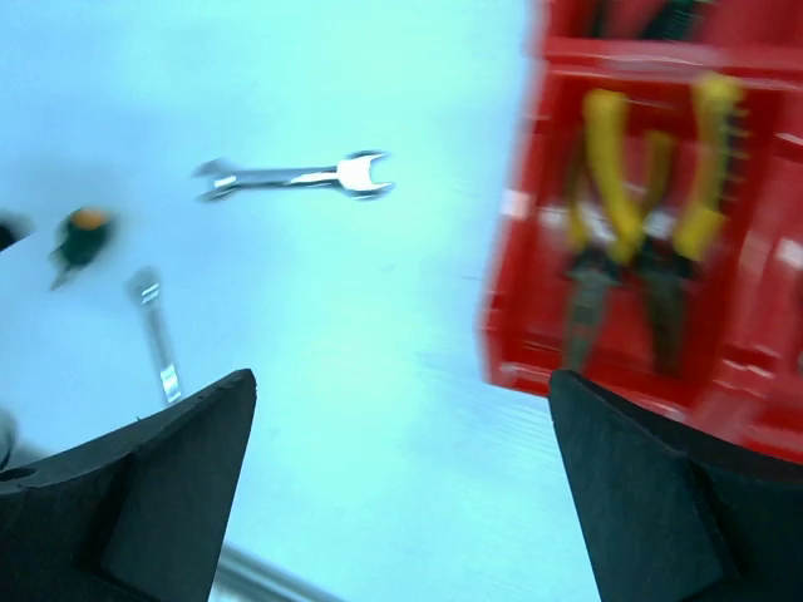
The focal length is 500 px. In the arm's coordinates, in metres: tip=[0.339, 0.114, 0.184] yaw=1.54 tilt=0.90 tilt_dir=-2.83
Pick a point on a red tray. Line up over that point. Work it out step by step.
Red tray: pixel (527, 337)
Where the gripper would land: (498, 343)
Offset right in the picture ≈ 0.008 m
Offset up in the picture ≈ 0.000 m
Picture right, in the arm's axes = (cos(yaw), sin(yaw)) = (cos(1.54), sin(1.54)) = (0.031, 1.000)
Picture up, in the arm's axes = (-sin(yaw), cos(yaw)) = (-1.000, 0.031)
Move = offset right × picture right + offset up × picture up = 0.008 × (0.031, 1.000) + 0.000 × (-1.000, 0.031) = (0.000, 0.008) m
Goal = tip + move = (0.339, 0.114) + (0.000, 0.008) = (0.339, 0.122) m
Distance to move = √(0.000² + 0.008²) = 0.008 m
Lined up before moving (within 0.02 m)? 0.008 < 0.02, so yes
